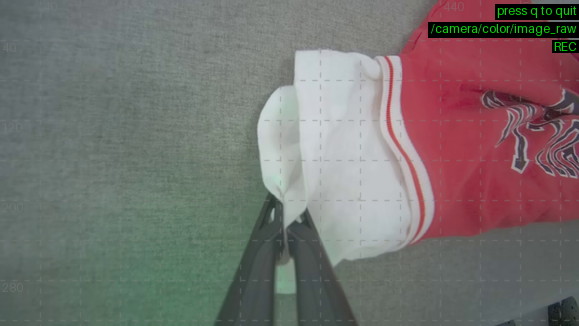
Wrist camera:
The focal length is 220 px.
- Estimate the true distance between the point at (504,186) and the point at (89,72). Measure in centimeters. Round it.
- 25 cm.
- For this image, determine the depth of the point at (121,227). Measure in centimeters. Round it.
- 9 cm.
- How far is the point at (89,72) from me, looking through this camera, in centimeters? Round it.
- 9 cm.
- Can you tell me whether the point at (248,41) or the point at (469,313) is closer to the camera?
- The point at (248,41).
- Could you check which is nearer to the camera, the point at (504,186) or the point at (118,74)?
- The point at (118,74).
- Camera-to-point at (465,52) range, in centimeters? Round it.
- 15 cm.
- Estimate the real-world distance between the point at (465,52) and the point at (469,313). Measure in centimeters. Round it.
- 18 cm.
